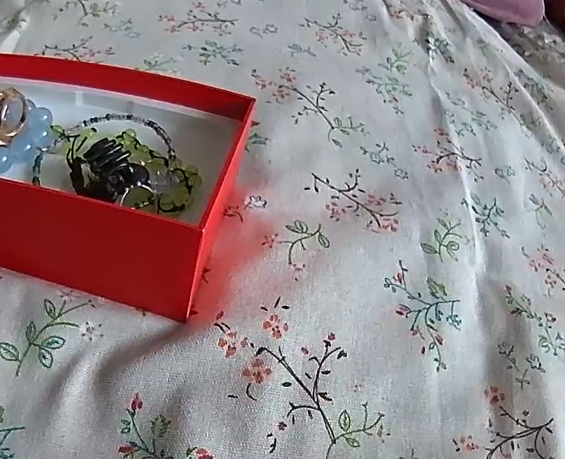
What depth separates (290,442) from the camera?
0.168m

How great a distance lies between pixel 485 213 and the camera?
303mm

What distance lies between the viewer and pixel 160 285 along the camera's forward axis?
0.574 feet

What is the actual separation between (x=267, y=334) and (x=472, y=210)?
185mm

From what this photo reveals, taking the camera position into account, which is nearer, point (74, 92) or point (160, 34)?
point (74, 92)

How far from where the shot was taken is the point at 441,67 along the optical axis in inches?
16.23

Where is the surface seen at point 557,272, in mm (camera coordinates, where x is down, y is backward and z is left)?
(17, -288, -195)

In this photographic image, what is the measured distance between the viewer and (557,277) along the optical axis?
28.4cm

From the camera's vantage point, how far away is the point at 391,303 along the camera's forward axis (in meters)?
0.225

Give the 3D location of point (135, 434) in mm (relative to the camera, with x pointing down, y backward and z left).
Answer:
(75, -154, 54)

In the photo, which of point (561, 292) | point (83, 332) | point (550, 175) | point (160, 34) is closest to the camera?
point (83, 332)

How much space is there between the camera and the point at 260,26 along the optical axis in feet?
1.235

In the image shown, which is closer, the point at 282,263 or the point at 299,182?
the point at 282,263

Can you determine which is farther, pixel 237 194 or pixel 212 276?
pixel 237 194

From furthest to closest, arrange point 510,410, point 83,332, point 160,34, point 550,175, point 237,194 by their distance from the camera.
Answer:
point 550,175 > point 160,34 > point 237,194 > point 510,410 > point 83,332

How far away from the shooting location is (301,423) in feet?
0.570

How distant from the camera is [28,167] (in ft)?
0.584

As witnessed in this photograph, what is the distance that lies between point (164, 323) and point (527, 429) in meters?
0.184

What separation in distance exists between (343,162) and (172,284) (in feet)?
0.510

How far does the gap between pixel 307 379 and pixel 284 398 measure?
0.014 meters

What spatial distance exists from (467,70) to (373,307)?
31.1 centimetres

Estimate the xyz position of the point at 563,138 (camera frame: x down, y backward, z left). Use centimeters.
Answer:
(-11.0, -41.3, -28.9)

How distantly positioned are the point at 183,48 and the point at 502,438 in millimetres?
323
